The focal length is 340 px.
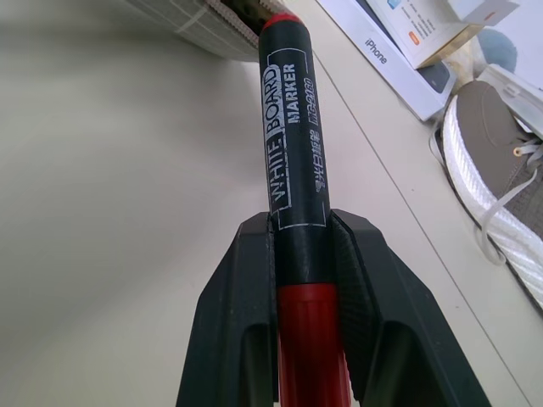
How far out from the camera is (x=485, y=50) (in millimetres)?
442

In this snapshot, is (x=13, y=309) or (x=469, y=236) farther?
(x=469, y=236)

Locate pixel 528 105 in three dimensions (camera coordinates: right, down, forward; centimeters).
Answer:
(25.9, -9.6, 32.7)

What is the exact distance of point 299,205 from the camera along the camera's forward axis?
3.48 inches

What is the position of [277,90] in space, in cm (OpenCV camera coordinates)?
(0.3, -3.3, 9.9)

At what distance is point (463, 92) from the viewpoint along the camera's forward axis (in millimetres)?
344

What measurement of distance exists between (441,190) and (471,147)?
0.167ft

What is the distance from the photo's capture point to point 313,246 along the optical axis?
3.29 inches

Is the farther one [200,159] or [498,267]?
[498,267]

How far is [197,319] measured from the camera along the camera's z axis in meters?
0.062

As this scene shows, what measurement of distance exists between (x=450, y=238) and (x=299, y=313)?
27.4 cm

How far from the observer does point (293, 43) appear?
0.102m

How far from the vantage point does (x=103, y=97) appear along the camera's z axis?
0.558ft

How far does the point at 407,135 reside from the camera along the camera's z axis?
33.3 cm

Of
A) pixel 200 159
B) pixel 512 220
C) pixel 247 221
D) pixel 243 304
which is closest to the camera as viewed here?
pixel 243 304

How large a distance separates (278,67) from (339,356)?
8.1cm

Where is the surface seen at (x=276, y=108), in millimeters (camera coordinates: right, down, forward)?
(3, -27, 98)

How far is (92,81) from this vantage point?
6.71 inches

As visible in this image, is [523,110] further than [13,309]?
Yes

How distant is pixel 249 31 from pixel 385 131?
21.1cm

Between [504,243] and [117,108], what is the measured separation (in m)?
0.358

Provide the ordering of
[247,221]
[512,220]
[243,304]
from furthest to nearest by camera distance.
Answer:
[512,220] > [247,221] > [243,304]

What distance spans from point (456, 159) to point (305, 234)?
0.305m
